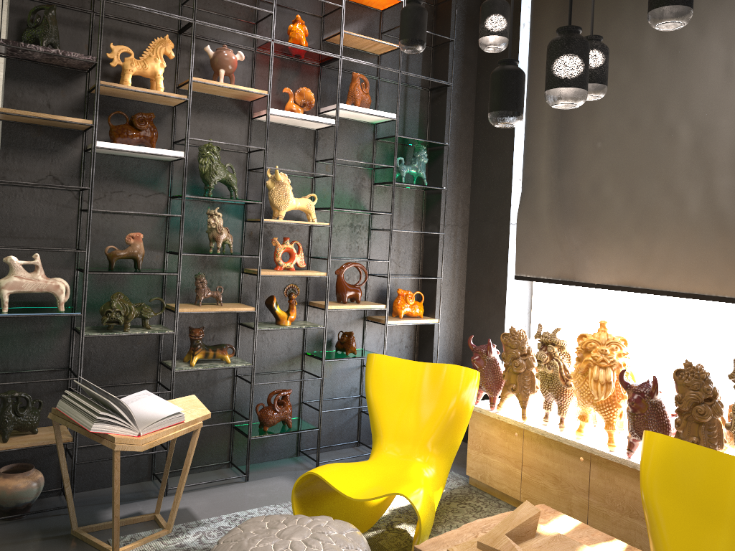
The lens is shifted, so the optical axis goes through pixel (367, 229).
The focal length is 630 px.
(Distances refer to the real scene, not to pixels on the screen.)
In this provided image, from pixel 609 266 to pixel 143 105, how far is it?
118 inches

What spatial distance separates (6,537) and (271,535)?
1.53 m

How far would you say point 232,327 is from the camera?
4122 mm

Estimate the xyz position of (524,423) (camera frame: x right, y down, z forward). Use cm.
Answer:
(90, 111, 362)

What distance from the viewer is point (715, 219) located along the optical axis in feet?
11.2

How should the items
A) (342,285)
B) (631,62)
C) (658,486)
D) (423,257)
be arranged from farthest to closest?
1. (423,257)
2. (342,285)
3. (631,62)
4. (658,486)

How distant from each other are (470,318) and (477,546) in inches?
98.7

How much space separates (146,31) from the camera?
3787 millimetres

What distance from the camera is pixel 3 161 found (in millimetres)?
3382

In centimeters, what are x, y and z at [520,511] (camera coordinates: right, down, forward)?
(65, 119, 267)

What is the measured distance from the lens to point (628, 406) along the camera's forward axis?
3.03 meters

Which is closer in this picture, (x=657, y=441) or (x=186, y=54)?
(x=657, y=441)

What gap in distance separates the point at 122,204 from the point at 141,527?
1.76 m

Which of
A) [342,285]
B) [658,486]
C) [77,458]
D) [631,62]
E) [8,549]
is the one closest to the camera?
[658,486]

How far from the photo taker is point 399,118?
4.85 metres

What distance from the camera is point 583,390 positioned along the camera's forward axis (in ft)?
10.8

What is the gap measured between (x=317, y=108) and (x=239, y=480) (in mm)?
2492

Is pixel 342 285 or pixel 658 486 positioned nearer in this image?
pixel 658 486

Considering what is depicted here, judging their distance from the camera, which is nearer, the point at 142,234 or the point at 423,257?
the point at 142,234

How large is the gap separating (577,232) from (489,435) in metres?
1.41

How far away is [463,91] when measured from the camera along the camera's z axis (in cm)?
497

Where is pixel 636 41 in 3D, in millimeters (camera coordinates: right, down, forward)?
(1646, -1149, 3887)

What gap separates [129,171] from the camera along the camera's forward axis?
3.75 meters
